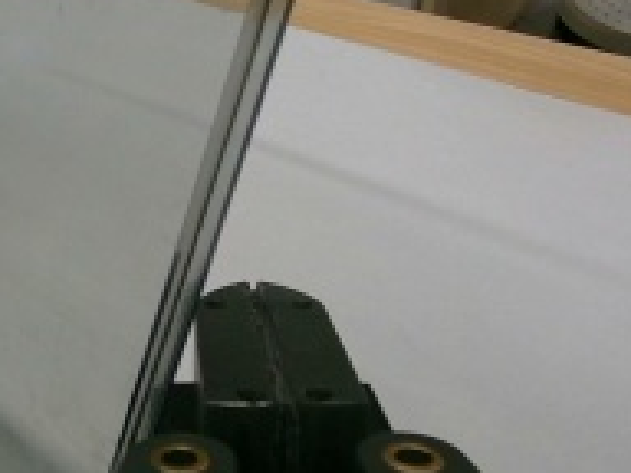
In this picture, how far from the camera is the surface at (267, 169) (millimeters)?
251 millimeters

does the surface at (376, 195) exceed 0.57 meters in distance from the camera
No

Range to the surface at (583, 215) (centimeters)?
23.6 centimeters

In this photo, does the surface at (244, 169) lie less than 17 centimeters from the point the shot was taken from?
No

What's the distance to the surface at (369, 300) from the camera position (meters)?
0.200 meters

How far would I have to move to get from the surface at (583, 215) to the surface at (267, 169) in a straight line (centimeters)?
10.0 centimeters

